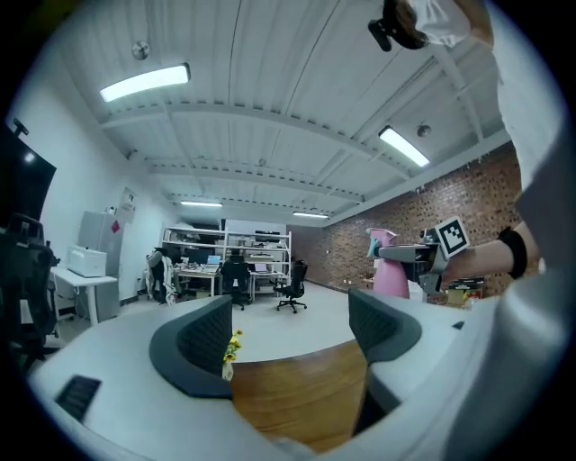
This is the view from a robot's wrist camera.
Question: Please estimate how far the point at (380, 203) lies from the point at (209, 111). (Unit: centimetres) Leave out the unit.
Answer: 396.8

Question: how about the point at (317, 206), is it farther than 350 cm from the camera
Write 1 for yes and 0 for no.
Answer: 1

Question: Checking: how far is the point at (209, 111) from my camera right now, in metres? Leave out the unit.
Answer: 1.188

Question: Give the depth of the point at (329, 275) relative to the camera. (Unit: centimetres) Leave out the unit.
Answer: 483.0

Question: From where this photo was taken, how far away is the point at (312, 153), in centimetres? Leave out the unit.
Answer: 225.5

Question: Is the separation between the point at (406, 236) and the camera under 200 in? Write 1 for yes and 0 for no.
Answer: 1

